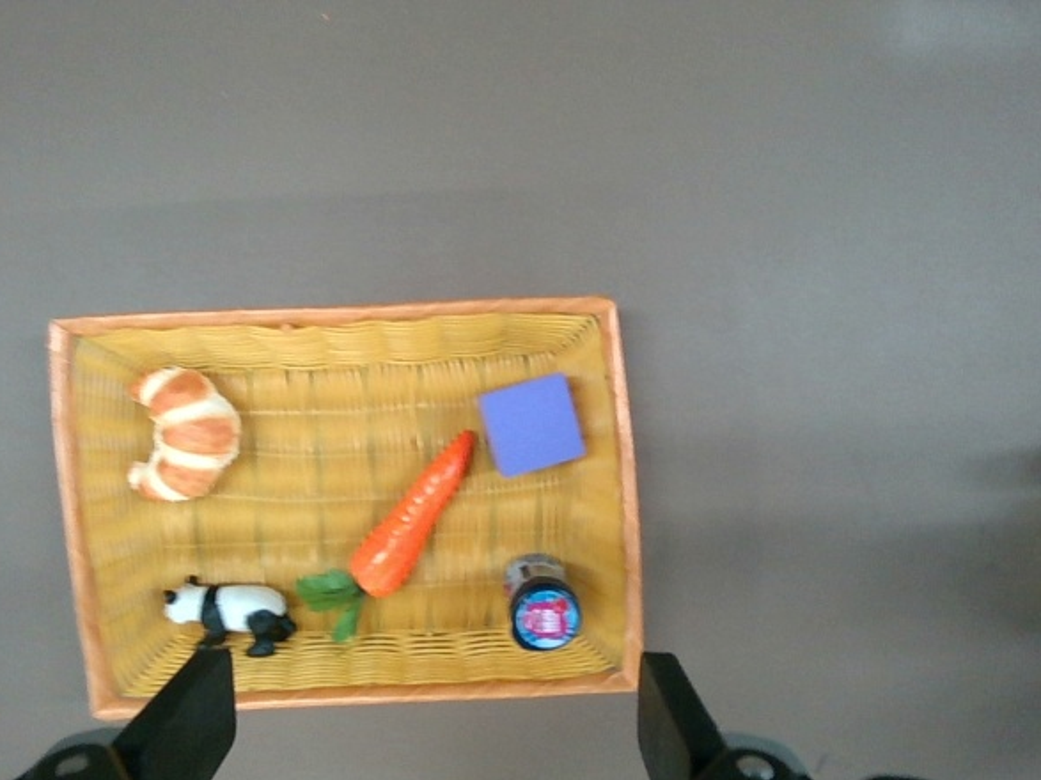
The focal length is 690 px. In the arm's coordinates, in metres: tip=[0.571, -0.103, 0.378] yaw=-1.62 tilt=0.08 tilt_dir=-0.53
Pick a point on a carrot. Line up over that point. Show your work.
Carrot: at (385, 559)
Going straight down, the gripper lands at: (450, 503)
Gap right in the image ≈ -0.048 m
Gap up in the image ≈ -0.036 m
Image right, in the arm's axes = (cos(yaw), sin(yaw)) = (cos(-1.62), sin(-1.62)) = (-0.049, -0.999)
Image up, in the arm's axes = (-sin(yaw), cos(yaw)) = (0.999, -0.049)
Move = gap right × image right + gap up × image up = -0.048 × (-0.049, -0.999) + (-0.036) × (0.999, -0.049) = (-0.034, 0.050) m
Goal = tip + move = (0.571, -0.103) + (-0.034, 0.050) = (0.537, -0.053) m
Length of the move = √((-0.034)² + 0.050²) = 0.060 m
Lined up before moving (within 0.02 m)? 0.060 ≥ 0.02, so no
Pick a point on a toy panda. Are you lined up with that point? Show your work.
Toy panda: at (254, 610)
Going straight down, the gripper lands at: (450, 503)
Gap right in the image ≈ -0.147 m
Gap up in the image ≈ -0.074 m
Image right, in the arm's axes = (cos(yaw), sin(yaw)) = (cos(-1.62), sin(-1.62)) = (-0.049, -0.999)
Image up, in the arm's axes = (-sin(yaw), cos(yaw)) = (0.999, -0.049)
Move = gap right × image right + gap up × image up = -0.147 × (-0.049, -0.999) + (-0.074) × (0.999, -0.049) = (-0.067, 0.150) m
Goal = tip + move = (0.571, -0.103) + (-0.067, 0.150) = (0.504, 0.047) m
Length of the move = √((-0.067)² + 0.150²) = 0.164 m
Lined up (within 0.02 m)? 0.164 ≥ 0.02, so no
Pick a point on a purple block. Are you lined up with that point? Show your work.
Purple block: at (531, 421)
Going straight down, the gripper lands at: (450, 503)
Gap right in the image ≈ 0.058 m
Gap up in the image ≈ 0.063 m
Image right, in the arm's axes = (cos(yaw), sin(yaw)) = (cos(-1.62), sin(-1.62)) = (-0.049, -0.999)
Image up, in the arm's axes = (-sin(yaw), cos(yaw)) = (0.999, -0.049)
Move = gap right × image right + gap up × image up = 0.058 × (-0.049, -0.999) + 0.063 × (0.999, -0.049) = (0.060, -0.061) m
Goal = tip + move = (0.571, -0.103) + (0.060, -0.061) = (0.631, -0.164) m
Length of the move = √(0.060² + (-0.061)²) = 0.086 m
Lined up (within 0.02 m)? 0.086 ≥ 0.02, so no
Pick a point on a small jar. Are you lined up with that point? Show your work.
Small jar: at (541, 601)
Going straight down, the gripper lands at: (450, 503)
Gap right in the image ≈ 0.061 m
Gap up in the image ≈ -0.058 m
Image right, in the arm's axes = (cos(yaw), sin(yaw)) = (cos(-1.62), sin(-1.62)) = (-0.049, -0.999)
Image up, in the arm's axes = (-sin(yaw), cos(yaw)) = (0.999, -0.049)
Move = gap right × image right + gap up × image up = 0.061 × (-0.049, -0.999) + (-0.058) × (0.999, -0.049) = (-0.061, -0.058) m
Goal = tip + move = (0.571, -0.103) + (-0.061, -0.058) = (0.510, -0.161) m
Length of the move = √((-0.061)² + (-0.058)²) = 0.084 m
Lined up (within 0.02 m)? 0.084 ≥ 0.02, so no
